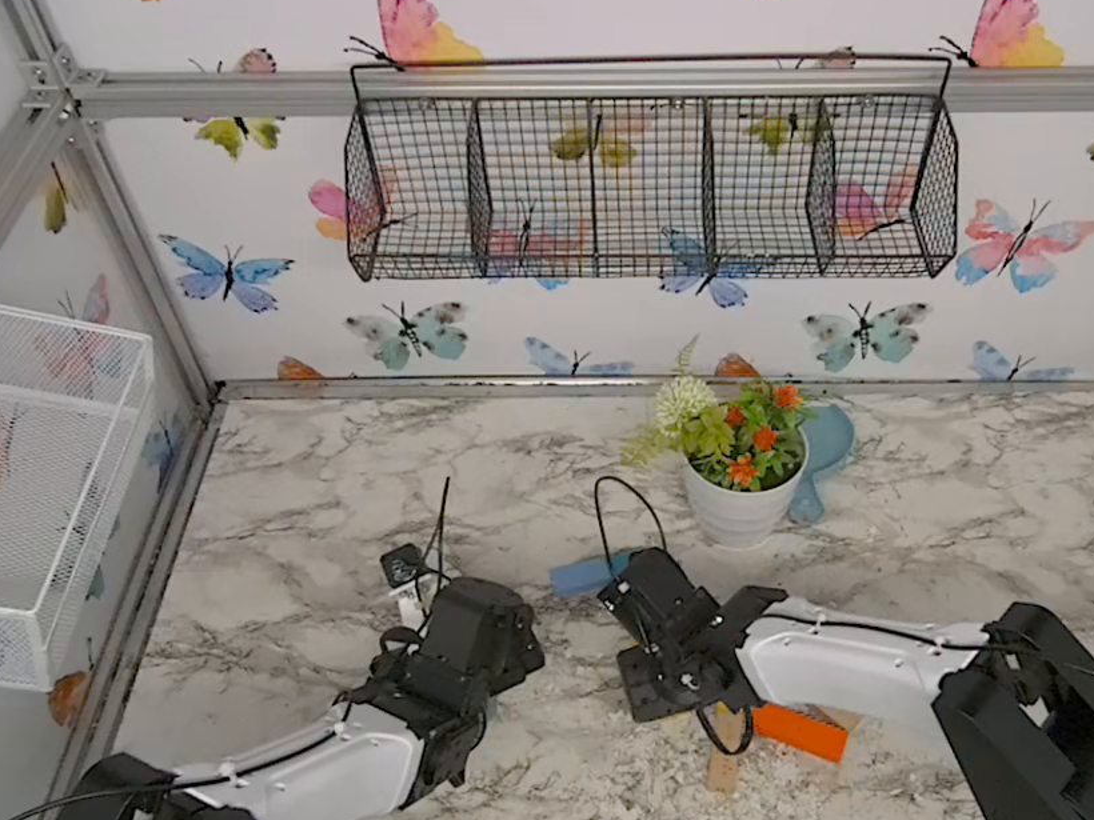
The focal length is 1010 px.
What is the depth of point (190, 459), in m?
1.231
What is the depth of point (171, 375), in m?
1.205
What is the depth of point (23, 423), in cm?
93.2
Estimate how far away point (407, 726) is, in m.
0.647
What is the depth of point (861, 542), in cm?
109.3
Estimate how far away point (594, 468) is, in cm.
117.0
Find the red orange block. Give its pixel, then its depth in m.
(829, 742), 0.938 m
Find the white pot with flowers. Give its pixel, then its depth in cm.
(746, 448), 99.3 cm
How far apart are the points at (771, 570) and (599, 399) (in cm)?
32.7
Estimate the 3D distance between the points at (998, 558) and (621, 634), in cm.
41.8
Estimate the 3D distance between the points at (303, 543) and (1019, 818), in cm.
80.0
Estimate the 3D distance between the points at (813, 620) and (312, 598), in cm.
59.9
